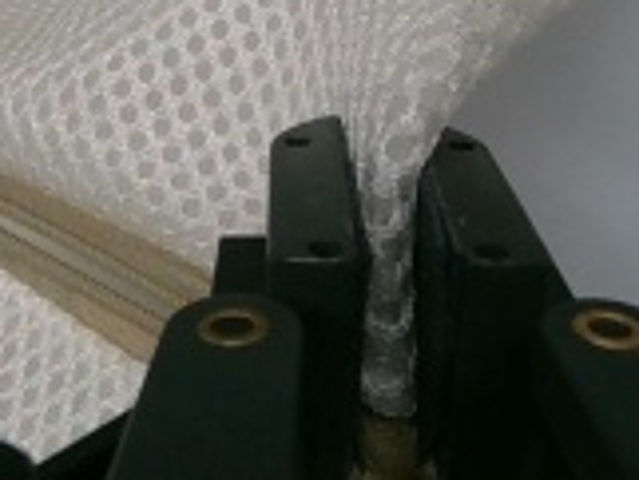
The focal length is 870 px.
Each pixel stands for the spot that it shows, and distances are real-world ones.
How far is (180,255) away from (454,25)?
48 millimetres

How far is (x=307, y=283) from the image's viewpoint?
0.259 ft

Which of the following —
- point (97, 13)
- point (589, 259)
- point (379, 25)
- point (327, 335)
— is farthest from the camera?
point (589, 259)

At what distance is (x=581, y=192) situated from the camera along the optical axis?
16.6 cm

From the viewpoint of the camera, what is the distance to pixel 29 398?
4.75 inches

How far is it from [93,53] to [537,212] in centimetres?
8.9

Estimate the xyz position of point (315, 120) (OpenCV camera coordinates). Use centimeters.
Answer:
(-0.1, -1.5, 10.8)

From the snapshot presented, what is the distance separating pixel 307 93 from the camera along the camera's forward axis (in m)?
0.11

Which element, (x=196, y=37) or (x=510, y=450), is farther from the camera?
(x=196, y=37)

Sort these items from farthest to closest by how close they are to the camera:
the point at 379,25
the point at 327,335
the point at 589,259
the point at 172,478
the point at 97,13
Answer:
1. the point at 589,259
2. the point at 97,13
3. the point at 379,25
4. the point at 327,335
5. the point at 172,478

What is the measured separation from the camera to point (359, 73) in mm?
107

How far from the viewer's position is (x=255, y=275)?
8.8 cm

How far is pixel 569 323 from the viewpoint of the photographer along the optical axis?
0.237ft

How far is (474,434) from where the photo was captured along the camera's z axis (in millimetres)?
81

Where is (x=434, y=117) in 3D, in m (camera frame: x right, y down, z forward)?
(0.013, -0.014, 0.098)

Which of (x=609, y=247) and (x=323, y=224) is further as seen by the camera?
(x=609, y=247)

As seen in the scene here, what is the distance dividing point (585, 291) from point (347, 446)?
0.09 meters

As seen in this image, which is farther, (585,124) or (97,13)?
(585,124)

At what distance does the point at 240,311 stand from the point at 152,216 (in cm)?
4.8

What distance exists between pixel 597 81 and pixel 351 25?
81 mm

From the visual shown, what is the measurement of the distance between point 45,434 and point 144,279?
0.079 feet

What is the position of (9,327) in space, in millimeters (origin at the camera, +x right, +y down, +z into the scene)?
(-45, 13, 127)

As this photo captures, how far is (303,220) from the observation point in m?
0.08
